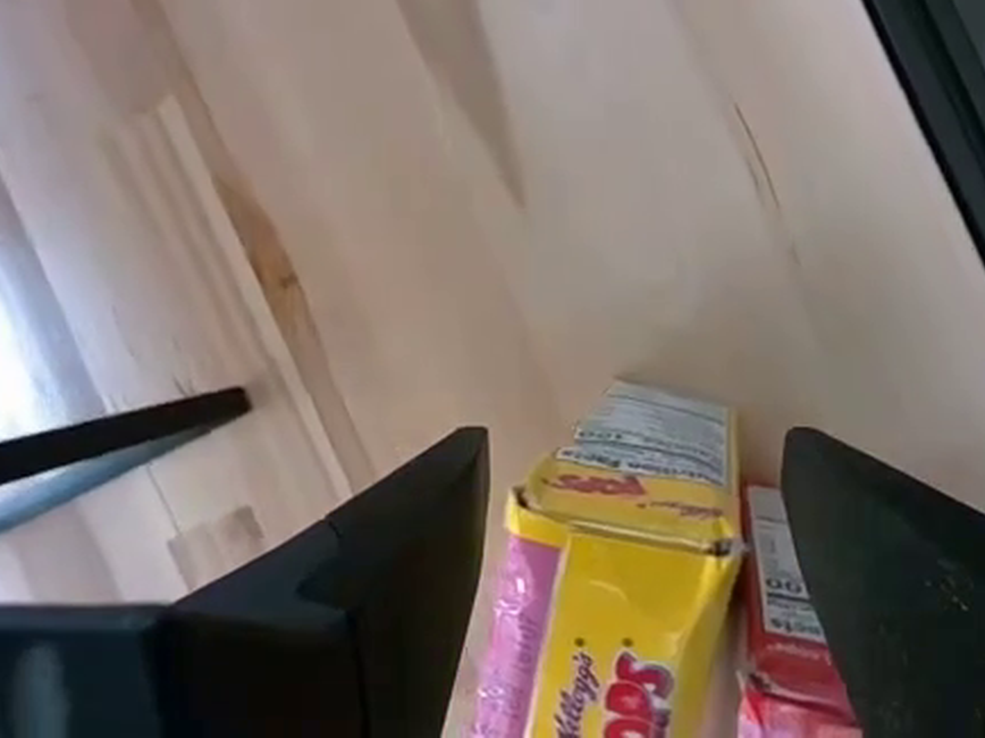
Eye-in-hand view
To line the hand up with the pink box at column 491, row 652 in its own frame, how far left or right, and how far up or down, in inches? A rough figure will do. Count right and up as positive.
(-1, -2)

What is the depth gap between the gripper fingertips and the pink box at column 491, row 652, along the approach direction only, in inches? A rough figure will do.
1

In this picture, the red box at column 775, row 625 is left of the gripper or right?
right

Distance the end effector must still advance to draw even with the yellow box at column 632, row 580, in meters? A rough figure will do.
0.02

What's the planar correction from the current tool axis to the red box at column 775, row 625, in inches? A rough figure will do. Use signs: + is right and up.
(1, -2)

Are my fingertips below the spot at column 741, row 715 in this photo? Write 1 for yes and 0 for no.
0

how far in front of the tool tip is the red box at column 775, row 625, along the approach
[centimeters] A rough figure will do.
3

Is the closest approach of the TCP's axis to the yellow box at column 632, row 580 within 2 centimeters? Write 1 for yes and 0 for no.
0

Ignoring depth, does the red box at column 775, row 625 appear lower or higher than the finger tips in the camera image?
lower

